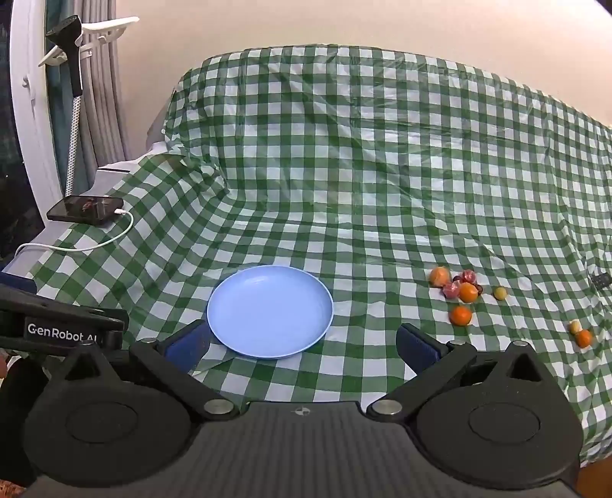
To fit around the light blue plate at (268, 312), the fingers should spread 7.9 in.
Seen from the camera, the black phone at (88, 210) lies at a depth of 15.6 in.
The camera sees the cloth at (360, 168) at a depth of 27.4 in.
